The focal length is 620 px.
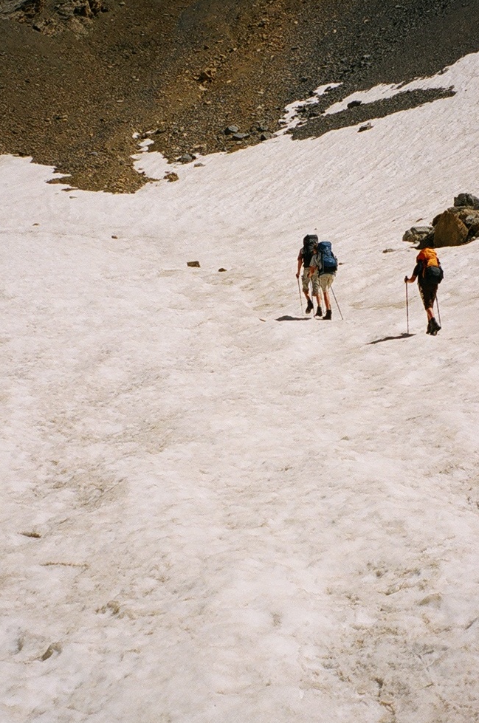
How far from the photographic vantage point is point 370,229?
72.1 feet

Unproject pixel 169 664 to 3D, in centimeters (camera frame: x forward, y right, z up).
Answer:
(489, -56, -243)

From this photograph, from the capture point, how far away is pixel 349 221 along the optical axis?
76.8ft

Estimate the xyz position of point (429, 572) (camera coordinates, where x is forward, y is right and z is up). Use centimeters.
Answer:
(560, 174, -194)

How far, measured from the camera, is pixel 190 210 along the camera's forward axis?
27.3m

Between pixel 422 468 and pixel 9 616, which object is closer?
pixel 9 616

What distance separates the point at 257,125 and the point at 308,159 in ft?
23.8

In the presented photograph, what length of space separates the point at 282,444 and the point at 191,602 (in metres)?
3.64

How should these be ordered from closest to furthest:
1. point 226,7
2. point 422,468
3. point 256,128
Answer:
point 422,468 < point 256,128 < point 226,7

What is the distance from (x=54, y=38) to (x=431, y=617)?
190 ft

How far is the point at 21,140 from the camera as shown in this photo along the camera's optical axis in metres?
37.3

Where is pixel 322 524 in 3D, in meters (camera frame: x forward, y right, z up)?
(6.69, 0.91, -1.78)

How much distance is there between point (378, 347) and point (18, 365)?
7.13 meters

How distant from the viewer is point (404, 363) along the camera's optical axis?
11.4 meters

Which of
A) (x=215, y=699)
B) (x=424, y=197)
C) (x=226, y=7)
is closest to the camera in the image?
(x=215, y=699)

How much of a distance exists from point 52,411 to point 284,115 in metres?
31.1

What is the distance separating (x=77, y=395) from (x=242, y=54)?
141 ft

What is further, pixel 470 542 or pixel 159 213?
pixel 159 213

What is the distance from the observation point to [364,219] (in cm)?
2322

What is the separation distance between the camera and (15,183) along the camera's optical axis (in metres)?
30.8

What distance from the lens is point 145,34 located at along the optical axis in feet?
181

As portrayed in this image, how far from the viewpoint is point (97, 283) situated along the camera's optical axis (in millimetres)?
17324
